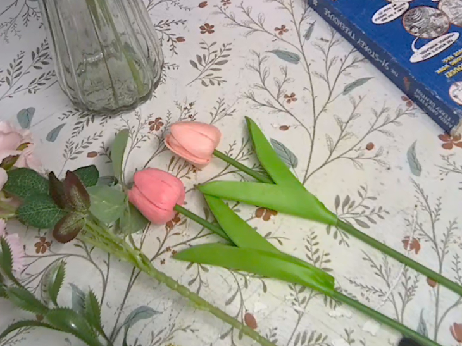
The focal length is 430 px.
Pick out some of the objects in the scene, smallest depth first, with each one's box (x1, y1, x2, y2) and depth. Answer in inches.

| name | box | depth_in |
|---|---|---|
| pink tulip | [127, 168, 185, 224] | 12.5 |
| pink tulip | [165, 122, 222, 168] | 13.5 |

